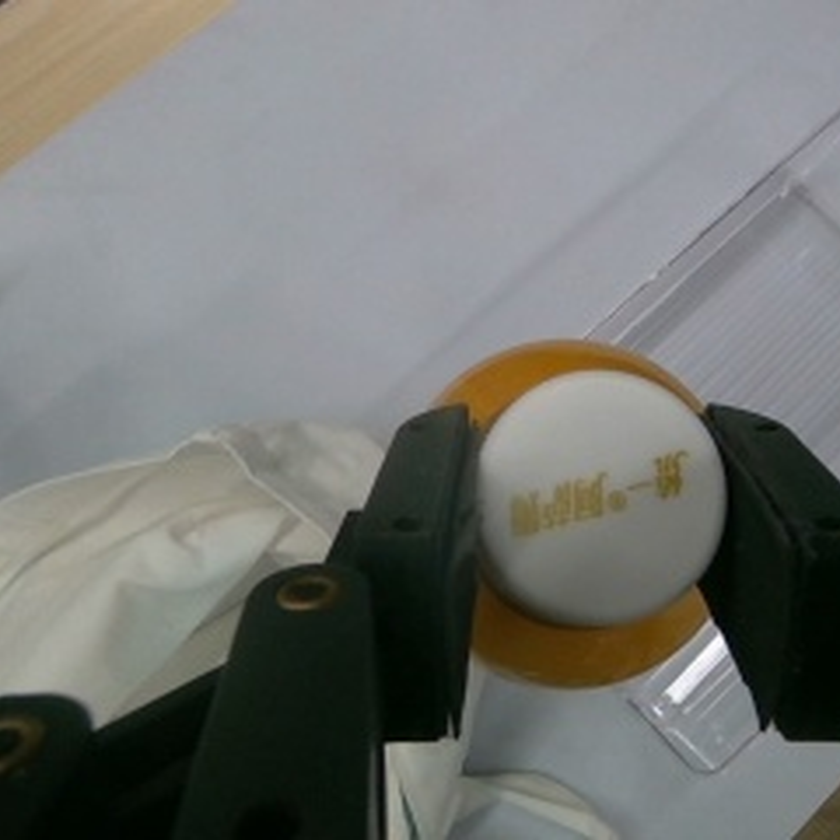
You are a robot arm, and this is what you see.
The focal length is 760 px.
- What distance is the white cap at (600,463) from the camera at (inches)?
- around 3.6in
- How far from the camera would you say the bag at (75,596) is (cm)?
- around 27.1cm
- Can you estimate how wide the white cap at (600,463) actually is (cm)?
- around 2.9cm
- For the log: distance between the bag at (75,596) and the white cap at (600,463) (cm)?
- around 25.3cm
